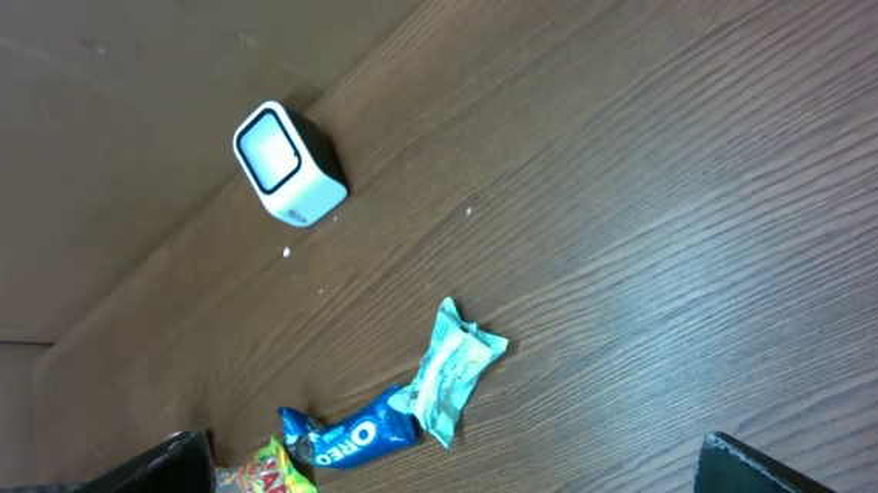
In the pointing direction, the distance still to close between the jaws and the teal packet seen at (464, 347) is 0.311 m.
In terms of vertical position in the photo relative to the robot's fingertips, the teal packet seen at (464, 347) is further up.
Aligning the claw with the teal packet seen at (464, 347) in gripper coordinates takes 0.010 m to the right and 0.175 m down.
